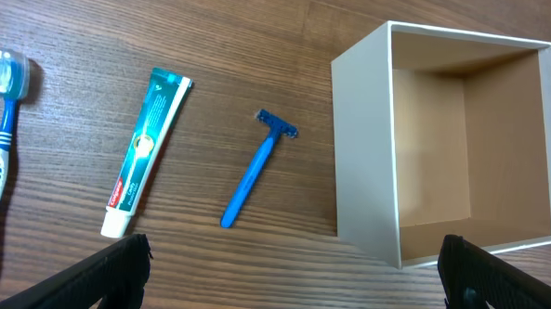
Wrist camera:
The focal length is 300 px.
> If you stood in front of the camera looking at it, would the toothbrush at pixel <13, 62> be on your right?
yes
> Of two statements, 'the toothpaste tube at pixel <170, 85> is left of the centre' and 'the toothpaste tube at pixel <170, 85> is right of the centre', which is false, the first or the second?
the second
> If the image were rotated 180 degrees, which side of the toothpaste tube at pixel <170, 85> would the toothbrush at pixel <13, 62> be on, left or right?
right
